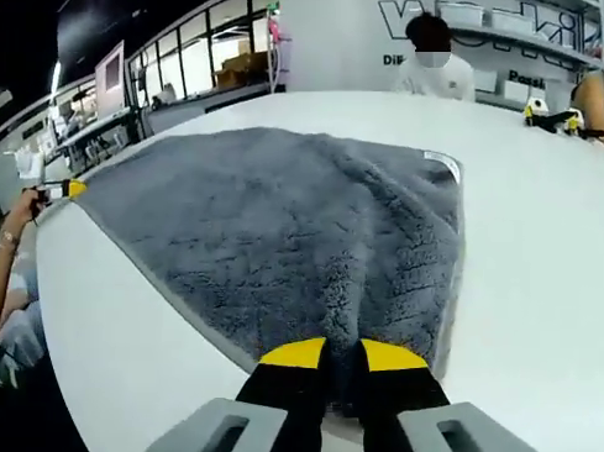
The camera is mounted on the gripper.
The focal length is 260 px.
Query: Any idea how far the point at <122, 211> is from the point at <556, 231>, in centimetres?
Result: 49.3 cm.
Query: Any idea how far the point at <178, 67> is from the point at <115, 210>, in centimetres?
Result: 565.0 cm.
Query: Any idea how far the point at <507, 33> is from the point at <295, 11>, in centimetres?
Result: 214.0 cm.
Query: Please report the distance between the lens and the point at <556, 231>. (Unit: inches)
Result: 6.1 in.
